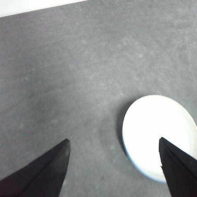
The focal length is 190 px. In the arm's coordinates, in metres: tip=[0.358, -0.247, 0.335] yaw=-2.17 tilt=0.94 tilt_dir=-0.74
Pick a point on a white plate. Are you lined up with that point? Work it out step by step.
White plate: pixel (161, 133)
Where the gripper would land if lowered straight down: (88, 194)
Gap right in the picture ≈ 0.175 m
Gap up in the picture ≈ 0.140 m
Picture right, in the arm's axes = (cos(yaw), sin(yaw)) = (cos(-2.17), sin(-2.17)) = (-0.564, -0.826)
Picture up, in the arm's axes = (-sin(yaw), cos(yaw)) = (0.826, -0.564)
Move = gap right × picture right + gap up × picture up = 0.175 × (-0.564, -0.826) + 0.140 × (0.826, -0.564) = (0.017, -0.224) m
Goal = tip + move = (0.358, -0.247) + (0.017, -0.224) = (0.375, -0.471) m
Distance to move = √(0.017² + (-0.224)²) = 0.225 m
Lined up (within 0.02 m)? 0.225 ≥ 0.02, so no
